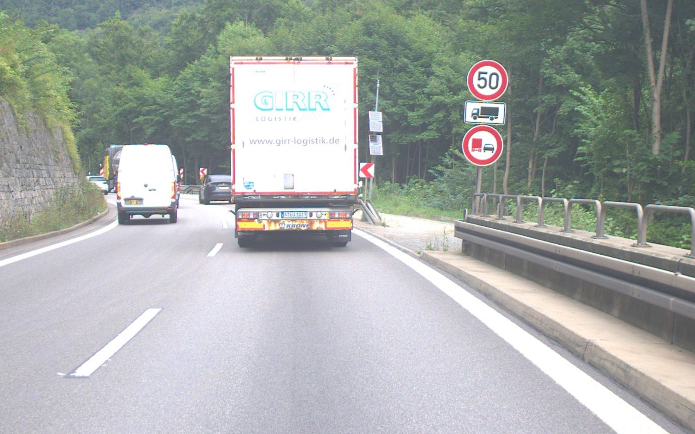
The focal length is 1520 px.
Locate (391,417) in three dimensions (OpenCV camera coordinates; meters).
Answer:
(0.28, 1.28, 9.82)

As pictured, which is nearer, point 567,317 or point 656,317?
point 656,317

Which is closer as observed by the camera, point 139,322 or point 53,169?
point 139,322

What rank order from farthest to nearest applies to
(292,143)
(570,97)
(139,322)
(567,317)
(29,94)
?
(570,97)
(29,94)
(292,143)
(139,322)
(567,317)

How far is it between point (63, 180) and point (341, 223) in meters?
22.8

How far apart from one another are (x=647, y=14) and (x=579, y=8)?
469cm

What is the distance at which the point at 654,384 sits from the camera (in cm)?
1038

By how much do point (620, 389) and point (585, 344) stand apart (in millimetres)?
1991

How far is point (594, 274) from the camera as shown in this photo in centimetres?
1572

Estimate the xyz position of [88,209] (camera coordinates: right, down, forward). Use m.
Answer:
(-8.27, -0.25, 48.72)

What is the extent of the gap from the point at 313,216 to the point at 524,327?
15036 millimetres

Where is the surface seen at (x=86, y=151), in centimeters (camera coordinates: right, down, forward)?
(-1154, -288, 6732)

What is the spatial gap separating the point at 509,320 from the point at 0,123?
82.6 feet

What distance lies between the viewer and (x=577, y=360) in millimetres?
12720

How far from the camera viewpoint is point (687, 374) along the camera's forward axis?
10.7 m

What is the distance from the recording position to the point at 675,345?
12561mm

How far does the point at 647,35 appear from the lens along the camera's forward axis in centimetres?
3241

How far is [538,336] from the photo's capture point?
1437 centimetres

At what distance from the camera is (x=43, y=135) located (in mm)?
48845

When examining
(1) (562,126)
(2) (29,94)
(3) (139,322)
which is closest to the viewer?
(3) (139,322)

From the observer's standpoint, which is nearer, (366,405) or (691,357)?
(366,405)

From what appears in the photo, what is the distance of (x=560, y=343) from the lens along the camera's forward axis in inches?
549

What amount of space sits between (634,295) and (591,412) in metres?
4.21
